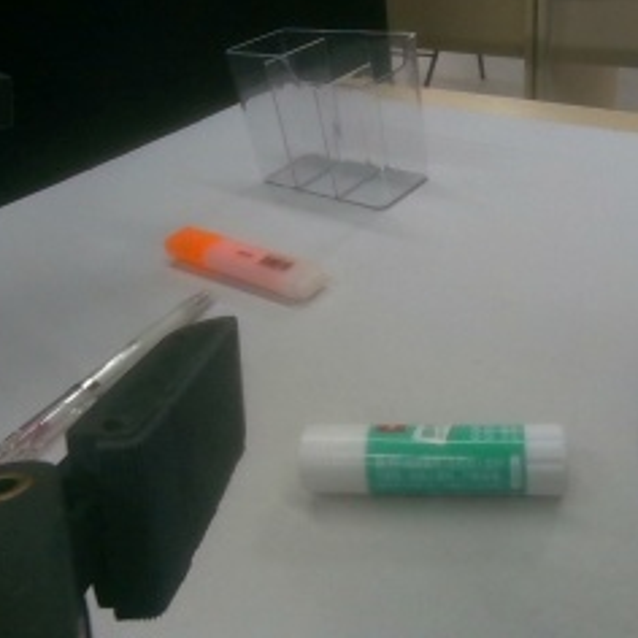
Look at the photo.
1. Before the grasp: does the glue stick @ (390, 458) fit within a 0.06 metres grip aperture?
Yes.
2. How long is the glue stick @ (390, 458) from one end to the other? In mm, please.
94 millimetres.
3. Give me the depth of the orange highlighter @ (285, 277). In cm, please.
33.3 centimetres.
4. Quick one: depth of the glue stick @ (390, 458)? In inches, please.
8.3 inches.
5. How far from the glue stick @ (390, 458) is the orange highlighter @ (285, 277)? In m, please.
0.155 metres.
